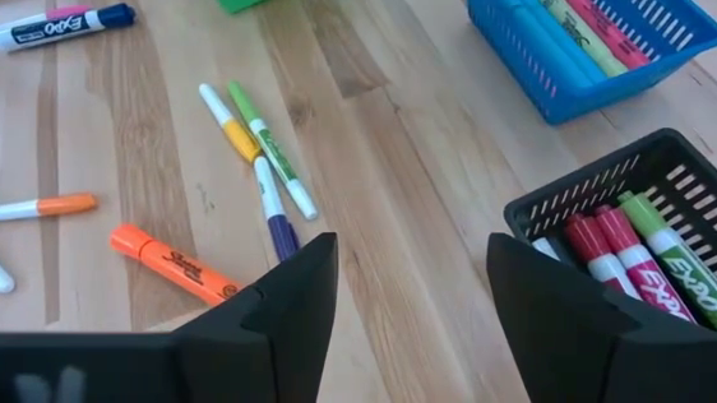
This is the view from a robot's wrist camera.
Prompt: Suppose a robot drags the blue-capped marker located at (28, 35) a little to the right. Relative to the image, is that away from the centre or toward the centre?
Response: toward the centre

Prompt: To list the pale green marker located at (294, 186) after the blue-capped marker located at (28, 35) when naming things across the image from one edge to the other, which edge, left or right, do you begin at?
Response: left

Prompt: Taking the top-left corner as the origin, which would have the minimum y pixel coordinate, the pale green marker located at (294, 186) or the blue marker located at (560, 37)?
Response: the blue marker

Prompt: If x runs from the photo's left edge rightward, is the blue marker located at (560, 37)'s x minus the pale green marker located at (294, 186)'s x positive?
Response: yes

